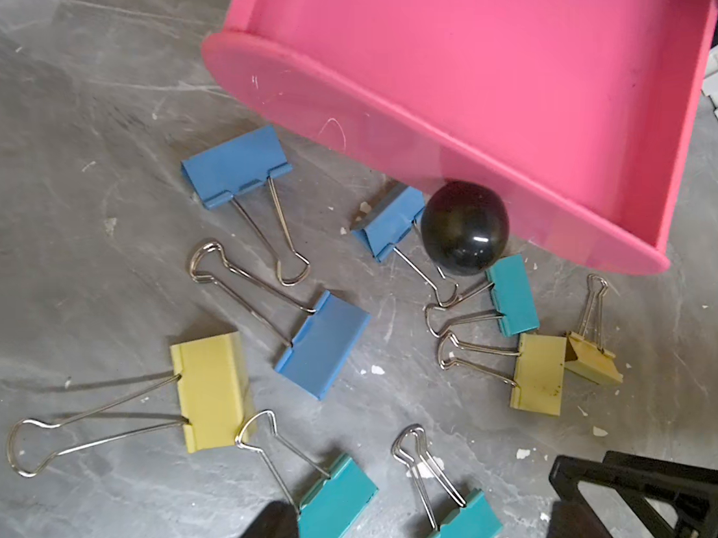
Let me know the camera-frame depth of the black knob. 5.6 inches
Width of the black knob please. 1.1 inches
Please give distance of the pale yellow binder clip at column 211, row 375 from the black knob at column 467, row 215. 5.9 inches
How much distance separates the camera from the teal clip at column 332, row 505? 9.1 inches
